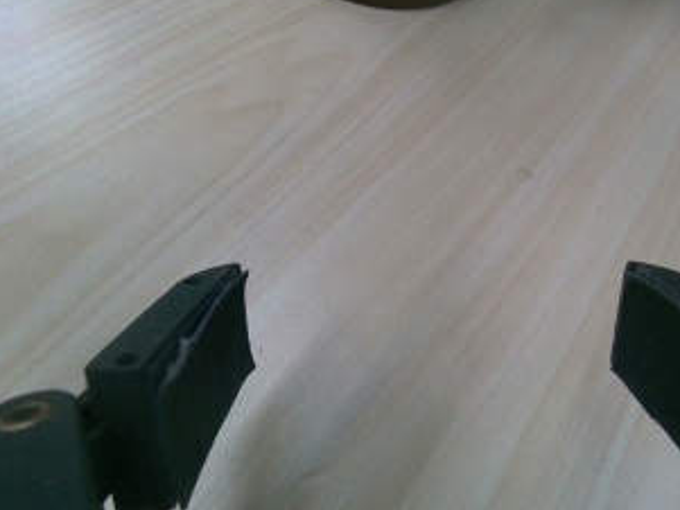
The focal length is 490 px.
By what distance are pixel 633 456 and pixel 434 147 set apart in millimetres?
119

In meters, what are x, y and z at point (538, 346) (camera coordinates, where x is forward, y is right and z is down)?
(0.143, 0.060, 0.028)

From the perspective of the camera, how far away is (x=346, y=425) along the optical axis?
0.128 m

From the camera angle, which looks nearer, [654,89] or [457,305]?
[457,305]

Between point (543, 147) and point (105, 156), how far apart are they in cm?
15.7

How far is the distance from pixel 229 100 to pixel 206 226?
0.056 meters

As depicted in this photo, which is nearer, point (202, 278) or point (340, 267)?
point (202, 278)

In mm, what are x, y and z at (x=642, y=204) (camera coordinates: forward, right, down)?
(175, 114, -19)

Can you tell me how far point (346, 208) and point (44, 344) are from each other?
9.2 cm

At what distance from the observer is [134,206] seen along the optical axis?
0.514 ft

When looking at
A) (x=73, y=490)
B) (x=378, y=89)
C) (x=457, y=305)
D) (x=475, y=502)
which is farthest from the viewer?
(x=378, y=89)

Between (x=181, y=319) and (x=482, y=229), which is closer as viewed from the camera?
(x=181, y=319)

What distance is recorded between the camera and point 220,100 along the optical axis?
183 mm

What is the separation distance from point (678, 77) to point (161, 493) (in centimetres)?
26.5

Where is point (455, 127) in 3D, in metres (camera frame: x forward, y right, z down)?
(0.187, 0.045, -0.049)

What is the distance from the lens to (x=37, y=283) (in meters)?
0.142

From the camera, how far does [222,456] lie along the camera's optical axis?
12.2 cm

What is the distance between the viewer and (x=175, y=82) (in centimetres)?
18.6

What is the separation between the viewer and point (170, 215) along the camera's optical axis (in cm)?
15.6

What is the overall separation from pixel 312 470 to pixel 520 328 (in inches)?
2.88

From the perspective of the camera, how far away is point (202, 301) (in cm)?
8.3

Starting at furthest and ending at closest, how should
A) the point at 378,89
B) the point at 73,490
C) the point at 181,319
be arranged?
1. the point at 378,89
2. the point at 181,319
3. the point at 73,490

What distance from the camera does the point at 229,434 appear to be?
12.5cm
